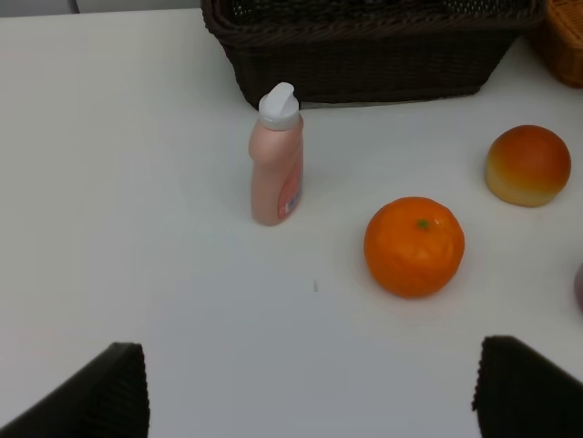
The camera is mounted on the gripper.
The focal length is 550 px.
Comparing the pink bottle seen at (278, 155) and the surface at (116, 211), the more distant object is the surface at (116, 211).
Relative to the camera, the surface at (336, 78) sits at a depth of 50.2 cm.
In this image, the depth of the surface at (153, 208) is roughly 45.9 cm.
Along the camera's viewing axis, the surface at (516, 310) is 41.1 cm out.
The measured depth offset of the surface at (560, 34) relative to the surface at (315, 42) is 6.9 cm.
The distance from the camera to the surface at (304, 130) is 51.7 cm.
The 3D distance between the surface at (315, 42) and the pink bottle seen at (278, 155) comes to 12.1 cm.
